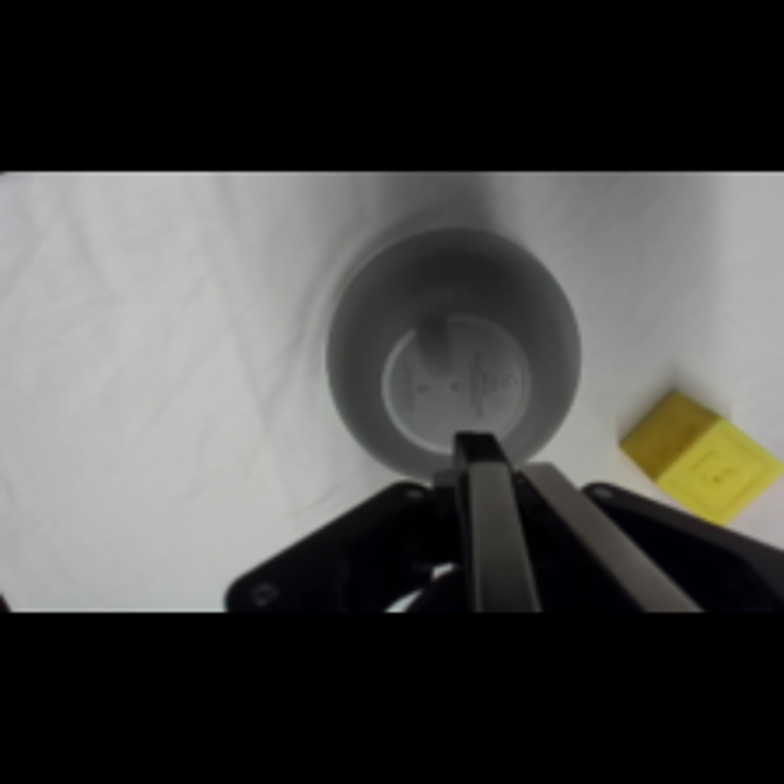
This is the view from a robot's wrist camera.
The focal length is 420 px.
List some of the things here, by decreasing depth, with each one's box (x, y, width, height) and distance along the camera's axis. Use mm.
- yellow block: [623, 392, 161, 133], 261 mm
- gray plastic cup: [326, 231, 255, 249], 238 mm

